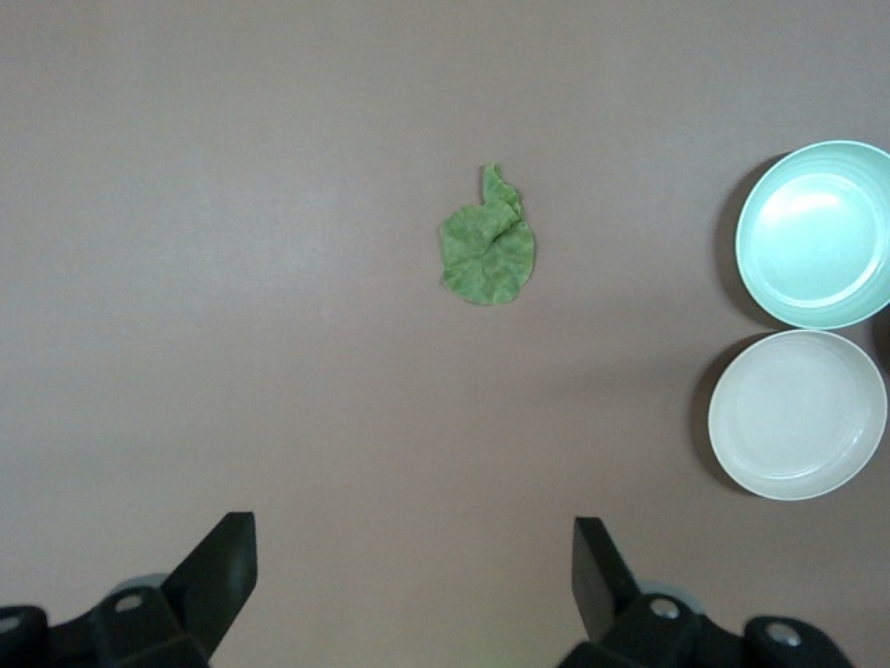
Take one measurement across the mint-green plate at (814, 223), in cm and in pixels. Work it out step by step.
True size ≈ 19.3 cm
Edges: (812, 145), (812, 327)
Size in pixels = 327 - 145 = 182 px
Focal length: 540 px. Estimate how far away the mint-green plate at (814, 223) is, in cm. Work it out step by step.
Depth = focal length * true size / size in pixels = 540 * 19.3 / 182 = 57.3 cm
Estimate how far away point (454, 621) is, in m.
0.67
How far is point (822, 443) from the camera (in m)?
0.62
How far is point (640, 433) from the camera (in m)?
0.63
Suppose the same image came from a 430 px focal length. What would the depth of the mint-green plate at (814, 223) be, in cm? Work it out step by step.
Depth = focal length * true size / size in pixels = 430 * 19.3 / 182 = 45.6 cm
